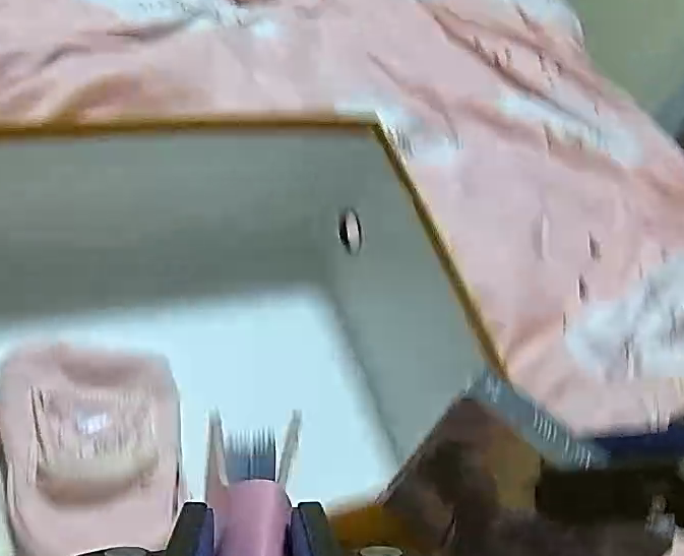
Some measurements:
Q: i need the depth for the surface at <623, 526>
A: approx. 206 millimetres
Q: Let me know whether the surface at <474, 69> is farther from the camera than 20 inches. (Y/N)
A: Y
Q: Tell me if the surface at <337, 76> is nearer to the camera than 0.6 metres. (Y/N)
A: N
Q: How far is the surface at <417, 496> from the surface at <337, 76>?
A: approx. 603 millimetres
